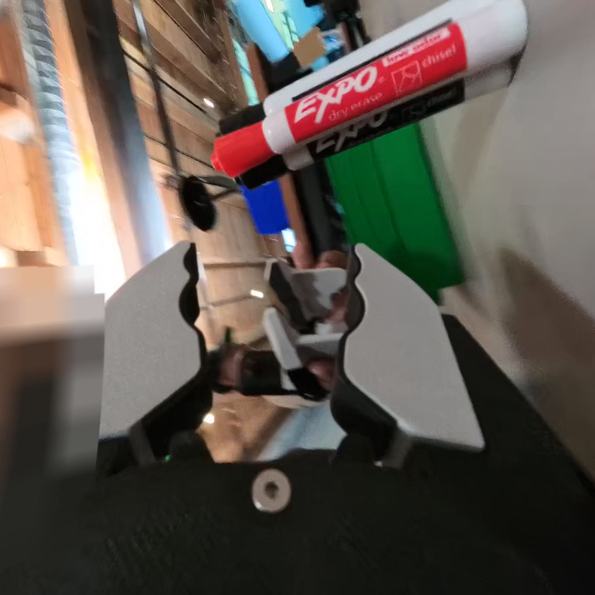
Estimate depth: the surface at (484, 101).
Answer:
Roughly 15.5 centimetres.
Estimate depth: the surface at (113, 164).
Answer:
Roughly 265.3 centimetres.
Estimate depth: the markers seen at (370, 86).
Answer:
Roughly 11.5 centimetres.
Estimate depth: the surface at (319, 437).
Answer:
Roughly 388.3 centimetres.
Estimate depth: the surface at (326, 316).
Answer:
Roughly 30.4 centimetres.
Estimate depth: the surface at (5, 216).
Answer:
Roughly 235.3 centimetres.
